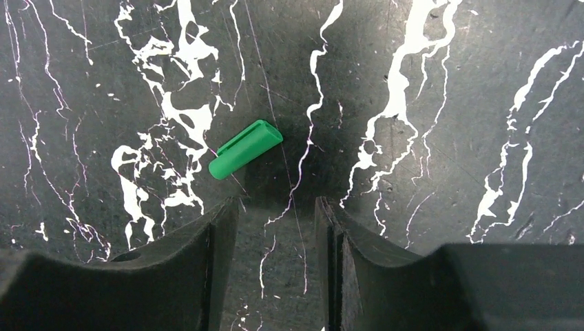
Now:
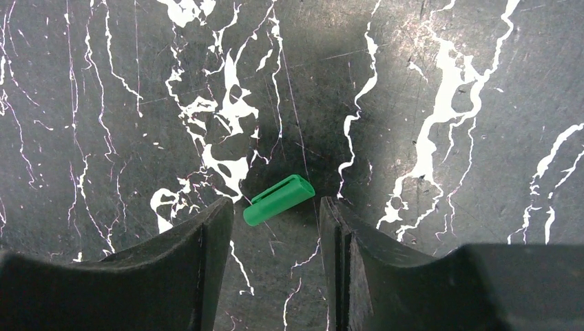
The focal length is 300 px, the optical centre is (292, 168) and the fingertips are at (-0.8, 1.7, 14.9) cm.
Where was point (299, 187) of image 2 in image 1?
[266, 134]
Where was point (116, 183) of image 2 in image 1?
[72, 143]
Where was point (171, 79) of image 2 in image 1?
[121, 18]
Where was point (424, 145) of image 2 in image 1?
[396, 80]
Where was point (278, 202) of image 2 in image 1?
[245, 152]
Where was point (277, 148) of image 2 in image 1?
[240, 92]
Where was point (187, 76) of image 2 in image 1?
[138, 14]
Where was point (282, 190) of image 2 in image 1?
[247, 138]
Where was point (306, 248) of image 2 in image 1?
[279, 203]
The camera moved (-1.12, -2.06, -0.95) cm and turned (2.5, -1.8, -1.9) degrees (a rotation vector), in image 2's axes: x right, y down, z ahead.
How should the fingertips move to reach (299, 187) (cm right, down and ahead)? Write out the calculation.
In image 1: (266, 134)
Lens distortion: small
With the camera's turn undone = (266, 134) rotated by (-2.5, 1.8, 1.9) degrees = (276, 147)
Disparity in y = 147 - 187 = -40 px
Pixels from centre = 147 - 168 = -21 px
Depth = (focal length · move down - pixels from centre · move ahead) / disparity = (300 · (-2.06) - (-21) · (-0.95)) / (-40) = (-618 - 19.95) / (-40) = -637.95 / (-40) = 15.9 cm
Right of the camera = (x - centre x) · depth / focal length = (299 - 292) · 15.9 / 300 = 0.4 cm
Down from the camera = (y - centre y) · depth / focal length = (187 - 168) · 15.9 / 300 = 1.0 cm
From the fingertips = (right, down, depth) - fingertips = (0.4, 1.0, 15.9) - (-0.8, 1.7, 14.9) = (1.2, -0.7, 1.0) cm
Between the fingers? maybe
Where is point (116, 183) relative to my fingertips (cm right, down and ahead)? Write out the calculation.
In image 1: (72, 143)
Lens distortion: small
With the camera's turn undone = (72, 143) rotated by (-2.5, 1.8, 1.9) degrees = (88, 150)
Disparity in y = 150 - 183 = -33 px
Pixels from centre = 150 - 168 = -18 px
Depth = (focal length · move down - pixels from centre · move ahead) / disparity = (300 · (-2.06) - (-18) · (-0.95)) / (-33) = (-618 - 17.1) / (-33) = -635.1 / (-33) = 19.2 cm
Right of the camera = (x - centre x) · depth / focal length = (116 - 292) · 19.2 / 300 = -11.3 cm
Down from the camera = (y - centre y) · depth / focal length = (183 - 168) · 19.2 / 300 = 1.0 cm
From the fingertips = (right, down, depth) - fingertips = (-11.3, 1.0, 19.2) - (-0.8, 1.7, 14.9) = (-10.5, -0.7, 4.3) cm
Between the fingers? no
